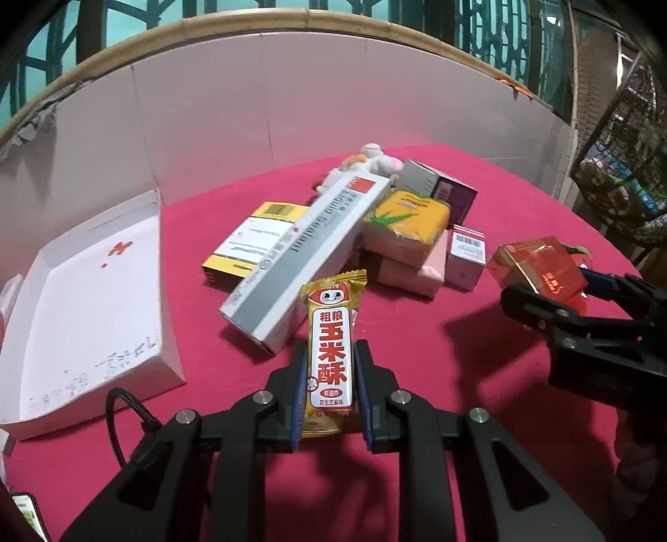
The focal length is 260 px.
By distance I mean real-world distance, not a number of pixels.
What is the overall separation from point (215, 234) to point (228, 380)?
0.181 meters

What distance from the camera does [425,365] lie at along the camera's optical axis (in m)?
0.159

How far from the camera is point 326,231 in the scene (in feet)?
0.604

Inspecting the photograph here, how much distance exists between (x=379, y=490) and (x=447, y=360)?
0.099 m

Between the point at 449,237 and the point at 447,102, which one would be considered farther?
the point at 447,102

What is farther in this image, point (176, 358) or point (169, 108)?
point (169, 108)

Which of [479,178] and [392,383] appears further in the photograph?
[479,178]

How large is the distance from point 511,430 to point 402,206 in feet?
0.612

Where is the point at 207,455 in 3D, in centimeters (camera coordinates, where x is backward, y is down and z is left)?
(-6.2, 5.7, 4.0)

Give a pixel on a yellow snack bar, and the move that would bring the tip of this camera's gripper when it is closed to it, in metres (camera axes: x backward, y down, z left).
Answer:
[332,346], offset (0.024, -0.007, 0.000)

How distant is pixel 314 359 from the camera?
10.4 centimetres

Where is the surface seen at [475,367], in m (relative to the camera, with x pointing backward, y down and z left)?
(-0.154, 0.062, -0.102)

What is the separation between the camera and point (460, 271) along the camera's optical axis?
197 mm

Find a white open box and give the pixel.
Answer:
(79, 300)

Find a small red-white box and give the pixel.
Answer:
(465, 257)

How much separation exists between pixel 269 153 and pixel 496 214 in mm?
369

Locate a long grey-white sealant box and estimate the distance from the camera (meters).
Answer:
(309, 254), 0.174 meters

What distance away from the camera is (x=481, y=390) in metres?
0.141

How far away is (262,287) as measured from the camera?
16.6 centimetres

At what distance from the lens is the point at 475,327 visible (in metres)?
0.178

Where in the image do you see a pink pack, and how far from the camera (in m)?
[409, 271], 0.189 m

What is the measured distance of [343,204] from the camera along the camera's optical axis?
19.8 cm
